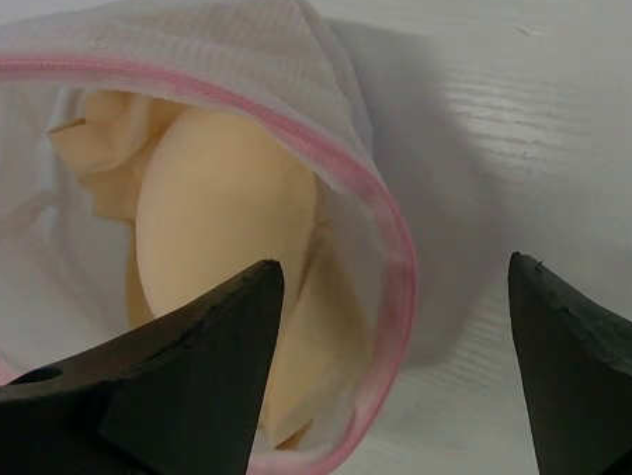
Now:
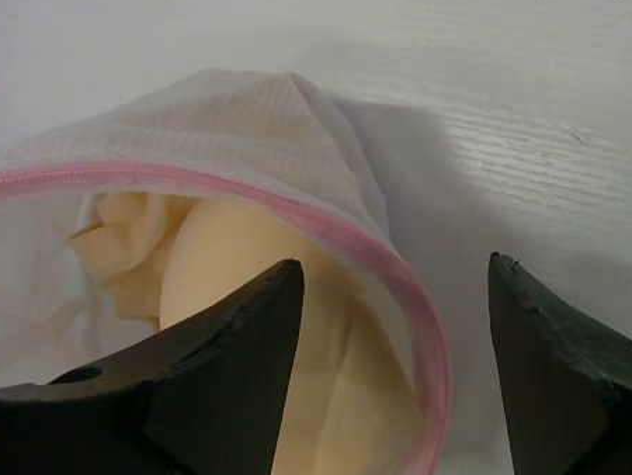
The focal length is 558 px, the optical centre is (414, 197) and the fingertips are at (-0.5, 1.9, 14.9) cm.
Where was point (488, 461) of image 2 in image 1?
[445, 371]
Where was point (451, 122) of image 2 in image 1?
[436, 49]
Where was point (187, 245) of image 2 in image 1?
[172, 151]
